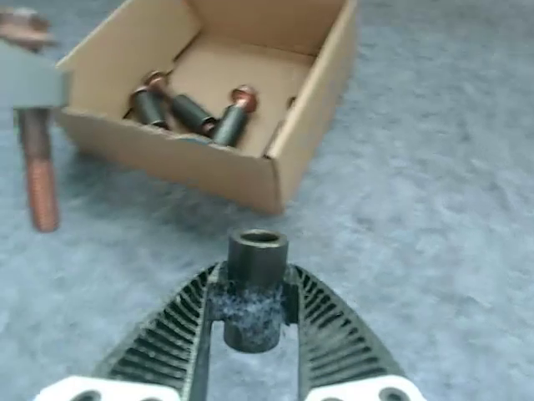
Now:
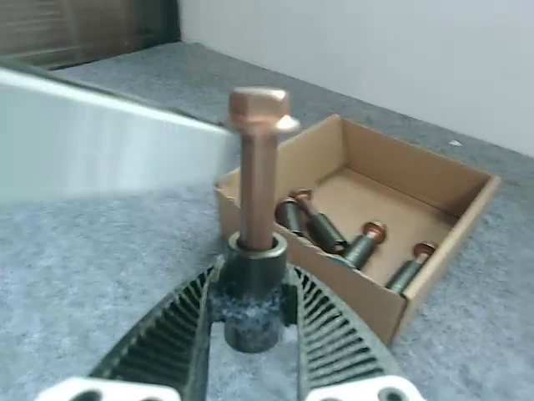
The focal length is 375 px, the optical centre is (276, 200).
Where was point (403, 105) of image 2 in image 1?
out of view
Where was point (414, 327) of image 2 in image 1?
[304, 186]
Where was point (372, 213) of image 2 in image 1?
[239, 79]
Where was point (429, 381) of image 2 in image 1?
[326, 231]
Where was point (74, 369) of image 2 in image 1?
out of view
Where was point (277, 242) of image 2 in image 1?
moved
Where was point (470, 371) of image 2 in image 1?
[362, 210]
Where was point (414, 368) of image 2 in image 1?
[310, 224]
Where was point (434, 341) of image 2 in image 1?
[326, 193]
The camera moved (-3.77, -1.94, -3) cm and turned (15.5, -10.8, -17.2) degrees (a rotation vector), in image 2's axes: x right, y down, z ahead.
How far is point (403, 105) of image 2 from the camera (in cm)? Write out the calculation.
Same point in image 1: out of view, so can't triangulate
Estimated depth: about 47.5 cm
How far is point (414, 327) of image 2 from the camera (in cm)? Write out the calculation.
Same point in image 1: (304, 186)
Lens distortion: small
Corrected for the turn = (304, 186) rotated by (-15.5, 10.8, 17.2) degrees = (366, 310)
Parallax in x = 366 - 414 = -48 px
Pixels from centre = 366 - 276 = 90 px
Depth = (focal length * move right - pixels from centre * move ahead) / parallax = (375 * (-3.77) - 90 * (-3)) / (-48) = (-1413.75 - (-270)) / (-48) = -1143.75 / (-48) = 23.8 cm
